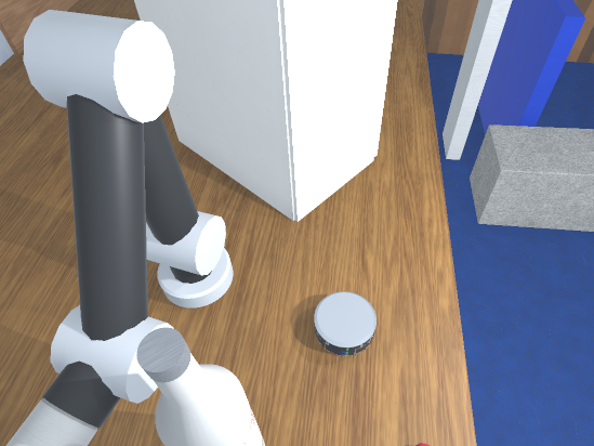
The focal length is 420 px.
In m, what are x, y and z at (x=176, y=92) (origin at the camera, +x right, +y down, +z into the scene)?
(-0.220, -0.237, 0.769)

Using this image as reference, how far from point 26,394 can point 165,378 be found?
420mm

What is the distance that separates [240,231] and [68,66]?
1.354ft

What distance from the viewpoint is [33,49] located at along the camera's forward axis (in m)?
0.353

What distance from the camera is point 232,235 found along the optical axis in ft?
2.349

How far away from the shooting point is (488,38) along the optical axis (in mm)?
1535

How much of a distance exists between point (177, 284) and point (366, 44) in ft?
1.453

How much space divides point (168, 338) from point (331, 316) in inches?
13.04

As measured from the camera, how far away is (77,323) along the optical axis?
0.425 meters

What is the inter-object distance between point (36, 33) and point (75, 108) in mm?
66

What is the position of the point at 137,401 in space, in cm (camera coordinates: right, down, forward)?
(-16.4, 18.3, 42.5)

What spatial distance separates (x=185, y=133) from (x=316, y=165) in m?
0.320

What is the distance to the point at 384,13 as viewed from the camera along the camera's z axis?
60.5 centimetres

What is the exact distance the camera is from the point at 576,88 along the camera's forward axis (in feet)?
7.562

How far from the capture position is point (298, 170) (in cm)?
64.8

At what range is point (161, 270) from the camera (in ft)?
2.070

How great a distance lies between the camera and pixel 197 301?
1.996 feet

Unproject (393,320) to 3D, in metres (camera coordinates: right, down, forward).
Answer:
(0.138, 0.141, 0.597)
